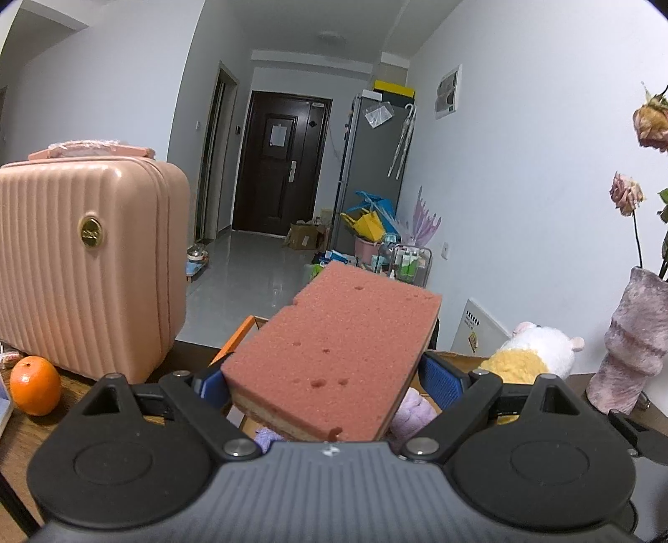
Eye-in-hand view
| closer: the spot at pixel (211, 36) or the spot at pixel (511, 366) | the spot at pixel (511, 366) |
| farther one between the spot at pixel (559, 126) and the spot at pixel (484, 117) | the spot at pixel (484, 117) |
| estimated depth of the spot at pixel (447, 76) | 1.7 m |
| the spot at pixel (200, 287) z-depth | 2.4 m |
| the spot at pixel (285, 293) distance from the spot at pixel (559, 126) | 2.2 m |
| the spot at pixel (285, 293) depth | 2.6 m |
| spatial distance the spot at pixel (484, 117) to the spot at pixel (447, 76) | 0.8 m |
